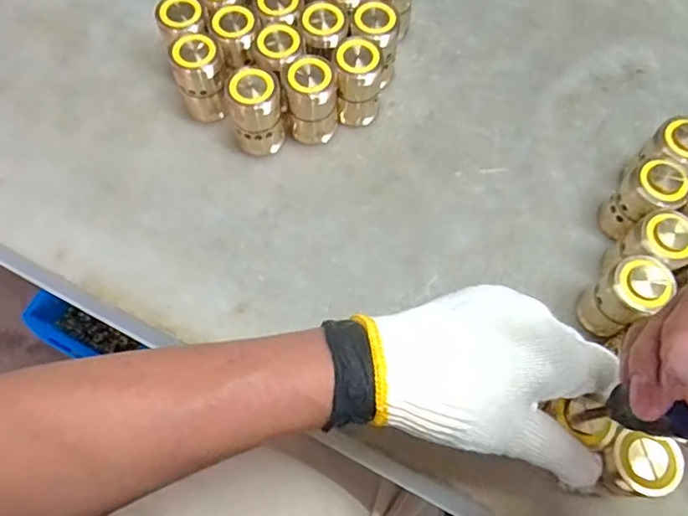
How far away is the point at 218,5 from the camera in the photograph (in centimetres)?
42.9

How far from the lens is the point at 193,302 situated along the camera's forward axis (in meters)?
0.394

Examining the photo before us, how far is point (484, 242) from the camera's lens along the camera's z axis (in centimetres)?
42.0

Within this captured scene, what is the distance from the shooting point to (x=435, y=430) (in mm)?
283

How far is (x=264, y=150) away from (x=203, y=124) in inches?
2.31

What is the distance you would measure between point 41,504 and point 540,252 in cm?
35.0

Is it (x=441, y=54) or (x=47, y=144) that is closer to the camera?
(x=47, y=144)

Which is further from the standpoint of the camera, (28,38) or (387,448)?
(28,38)

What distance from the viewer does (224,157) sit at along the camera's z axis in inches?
17.40

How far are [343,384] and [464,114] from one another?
27.7 cm

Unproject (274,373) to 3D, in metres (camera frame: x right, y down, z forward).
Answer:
(-0.034, 0.057, 0.274)

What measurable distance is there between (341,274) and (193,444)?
17.1cm

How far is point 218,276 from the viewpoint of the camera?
0.400 metres

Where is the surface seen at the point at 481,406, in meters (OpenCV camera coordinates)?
(0.068, 0.074, 0.277)

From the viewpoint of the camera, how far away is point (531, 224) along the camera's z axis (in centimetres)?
42.8

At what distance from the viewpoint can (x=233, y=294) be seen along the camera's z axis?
0.395 meters

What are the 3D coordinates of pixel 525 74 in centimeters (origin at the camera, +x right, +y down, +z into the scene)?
(15.4, -15.6, 47.4)

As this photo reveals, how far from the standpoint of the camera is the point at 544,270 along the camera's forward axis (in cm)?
41.3

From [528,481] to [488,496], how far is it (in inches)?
1.10

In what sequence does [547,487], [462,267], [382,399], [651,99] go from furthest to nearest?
[651,99] > [462,267] > [547,487] > [382,399]

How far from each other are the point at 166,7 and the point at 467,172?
0.861 feet

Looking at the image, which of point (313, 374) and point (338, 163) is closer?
point (313, 374)

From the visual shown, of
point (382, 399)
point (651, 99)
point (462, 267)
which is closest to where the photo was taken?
point (382, 399)
